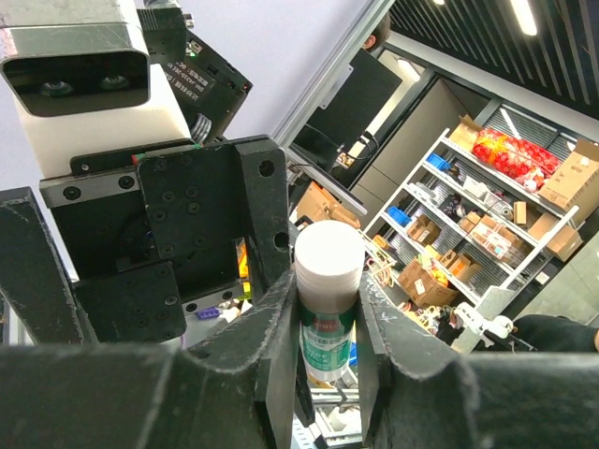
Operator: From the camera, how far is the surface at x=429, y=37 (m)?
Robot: ~4.794 metres
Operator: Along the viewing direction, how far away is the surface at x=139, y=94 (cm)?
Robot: ~16.0 centimetres
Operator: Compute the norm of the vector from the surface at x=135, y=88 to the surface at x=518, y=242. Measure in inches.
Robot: ~149.3 inches
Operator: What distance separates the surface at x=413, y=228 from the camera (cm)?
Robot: ~420.3 centimetres
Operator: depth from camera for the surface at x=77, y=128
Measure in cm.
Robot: ~16.1 centimetres
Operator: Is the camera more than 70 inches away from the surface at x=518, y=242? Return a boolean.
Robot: true
